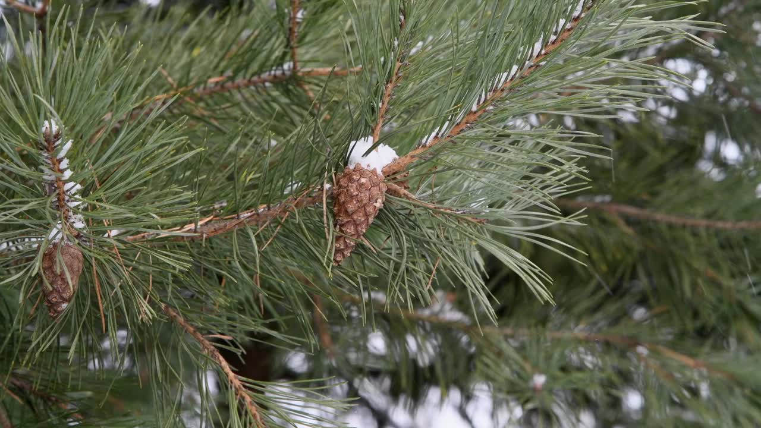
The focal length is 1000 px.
Please report the distance between the lens and the pine cone near (355, 206).
A: 26.7 centimetres
B: 46.2 centimetres
Answer: B
Which sits in front relative to the camera, the thin twig near (223, 88) or the spot at (64, 147)?
A: the spot at (64, 147)
B: the thin twig near (223, 88)
Answer: A
what is distance of the spot at (283, 74) to the camera
A: 64.7 centimetres
B: 110.1 centimetres
C: 319.3 centimetres
D: 187.5 centimetres
Answer: A
For the spot at (542, 78) and the spot at (644, 219), whose distance to the camera is larger?
A: the spot at (644, 219)
B: the spot at (542, 78)
Answer: A
How distant is the pine cone near (355, 206) from the thin twig near (223, 88)?
A: 10.7 centimetres
B: 46.6 centimetres
C: 22.3 centimetres
D: 5.1 centimetres
Answer: C
